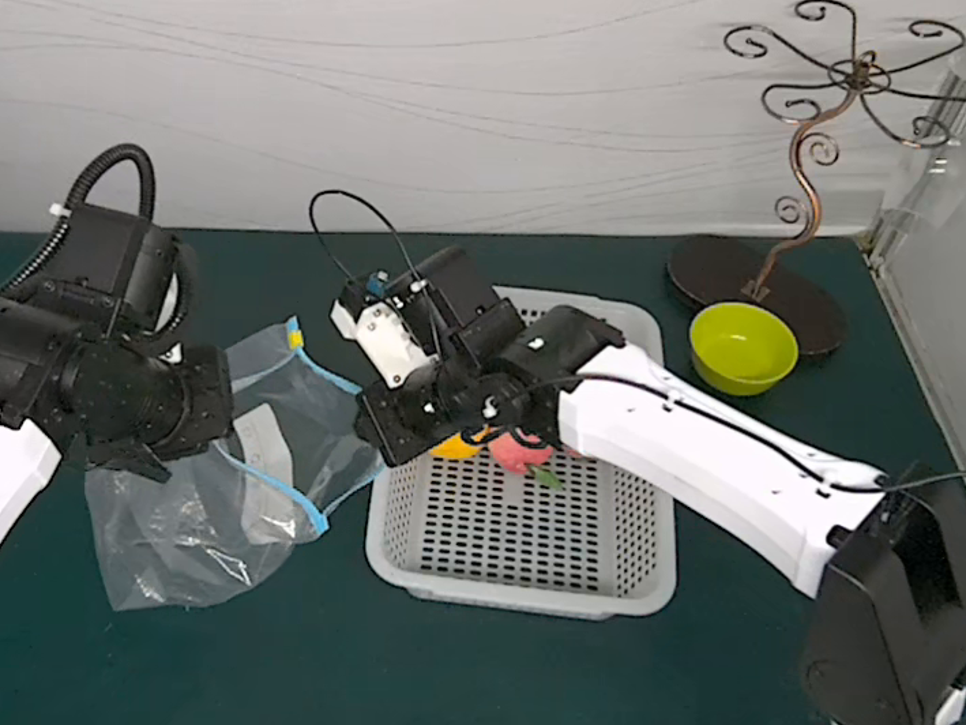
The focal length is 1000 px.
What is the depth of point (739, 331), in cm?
110.6
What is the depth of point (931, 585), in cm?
53.9
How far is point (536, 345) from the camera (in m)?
0.632
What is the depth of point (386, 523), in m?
0.888
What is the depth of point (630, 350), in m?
0.619
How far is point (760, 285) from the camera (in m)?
1.156
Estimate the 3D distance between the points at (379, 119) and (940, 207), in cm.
59.5
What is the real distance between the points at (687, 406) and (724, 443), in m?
0.029
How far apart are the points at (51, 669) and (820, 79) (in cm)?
90.2
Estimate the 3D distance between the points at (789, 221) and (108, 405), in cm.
82.4
